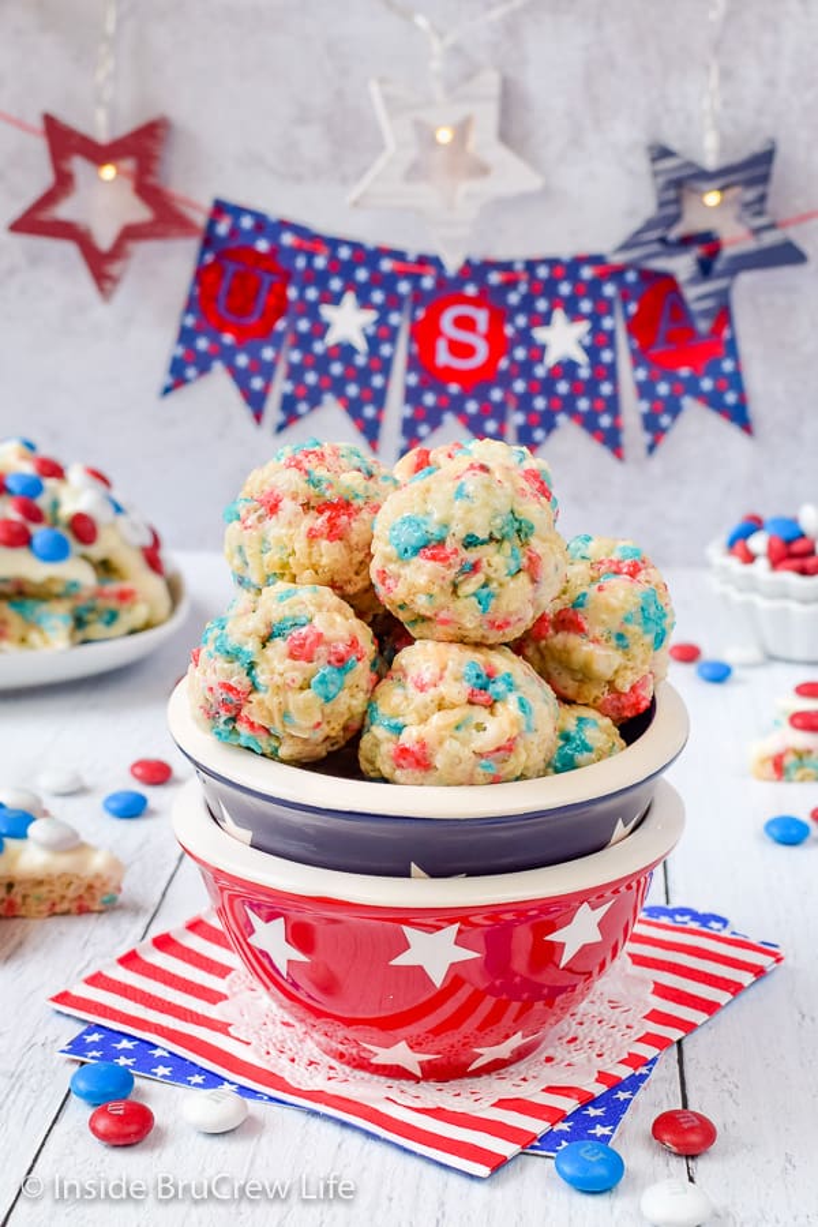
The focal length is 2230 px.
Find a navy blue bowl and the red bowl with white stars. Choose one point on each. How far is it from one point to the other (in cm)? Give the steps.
Navy blue bowl: pixel (434, 811), depth ≈ 49.6 cm
Red bowl with white stars: pixel (428, 945), depth ≈ 51.3 cm
Difference across the image ≈ 3.2 cm
Depth difference = 51.3 - 49.6 = 1.7 cm
Straight-line distance = sqrt(difference across the image^2 + depth difference^2) = sqrt(3.2^2 + 1.7^2) = 3.6 cm
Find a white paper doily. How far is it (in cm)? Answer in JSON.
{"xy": [524, 1079], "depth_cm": 54.4}
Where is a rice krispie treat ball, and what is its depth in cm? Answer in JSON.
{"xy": [458, 717], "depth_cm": 50.4}
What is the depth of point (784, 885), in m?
0.656
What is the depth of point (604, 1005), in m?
0.578
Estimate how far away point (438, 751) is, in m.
0.502
